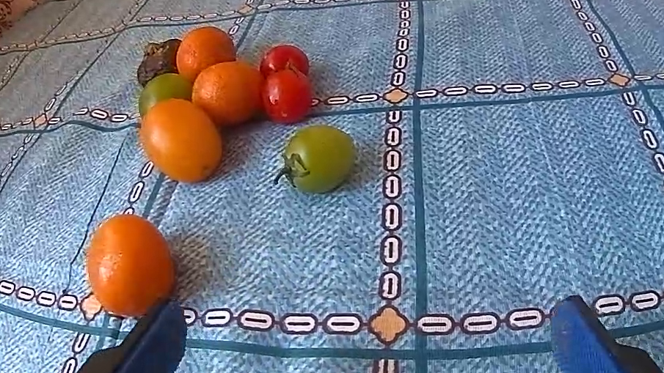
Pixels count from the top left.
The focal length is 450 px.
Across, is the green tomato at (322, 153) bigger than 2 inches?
no

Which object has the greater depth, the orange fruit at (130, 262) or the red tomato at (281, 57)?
red tomato

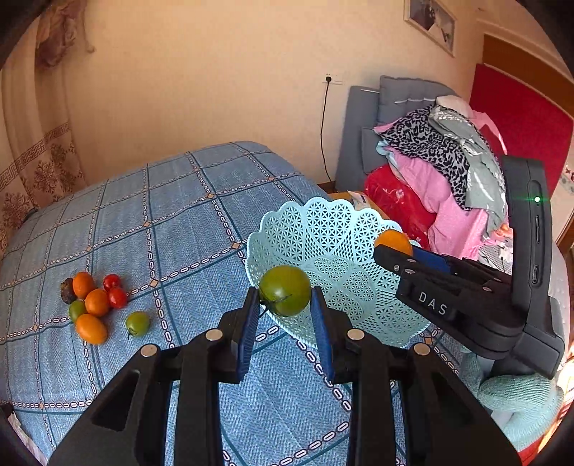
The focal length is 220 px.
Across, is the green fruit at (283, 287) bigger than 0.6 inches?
yes

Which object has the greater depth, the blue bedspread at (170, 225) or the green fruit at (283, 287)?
blue bedspread

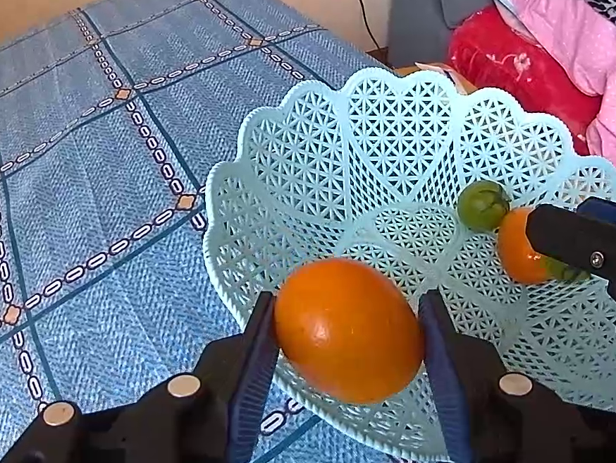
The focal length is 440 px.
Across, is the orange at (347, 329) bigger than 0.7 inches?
yes

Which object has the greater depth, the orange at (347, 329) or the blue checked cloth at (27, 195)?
blue checked cloth

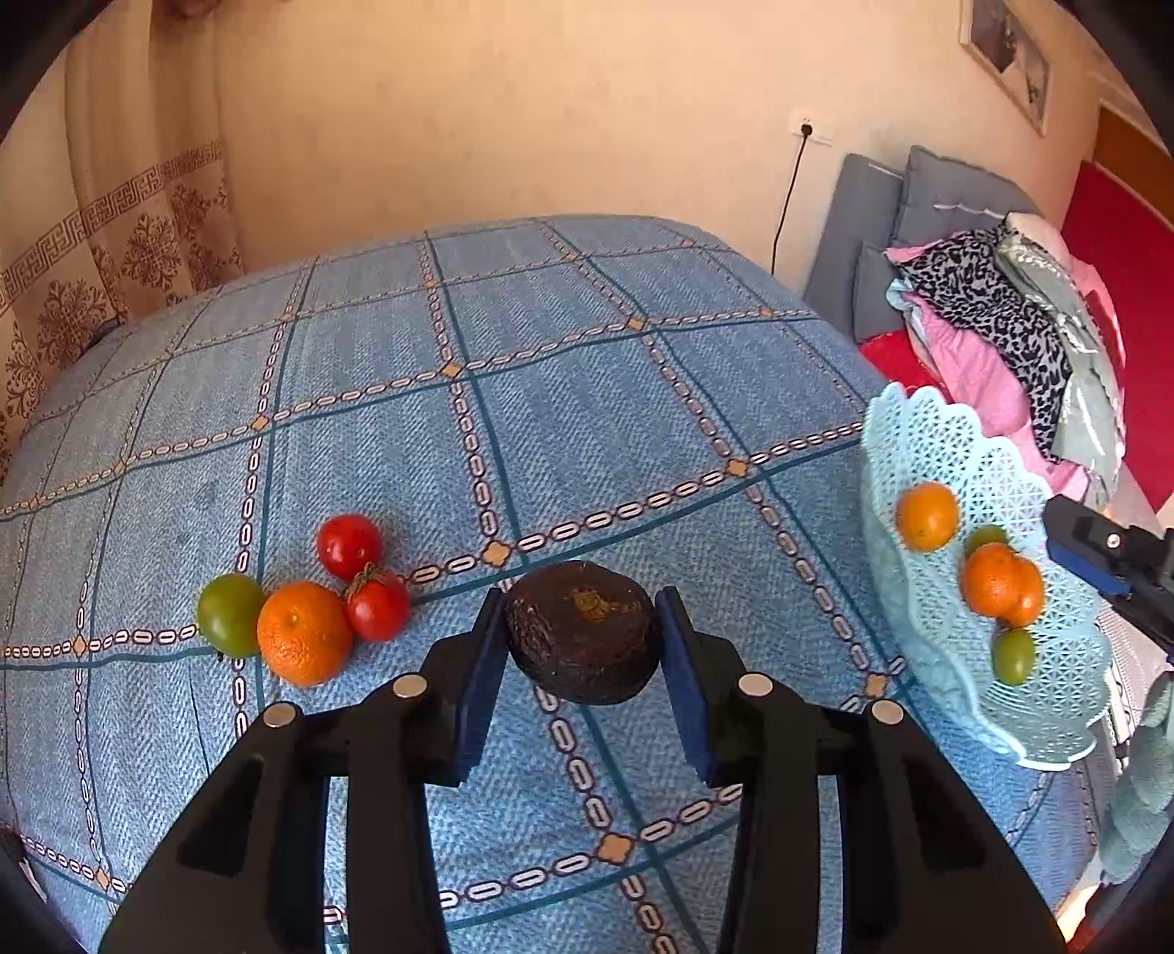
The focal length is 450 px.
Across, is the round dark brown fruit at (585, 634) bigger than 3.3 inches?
no

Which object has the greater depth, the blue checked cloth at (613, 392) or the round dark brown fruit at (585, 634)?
blue checked cloth

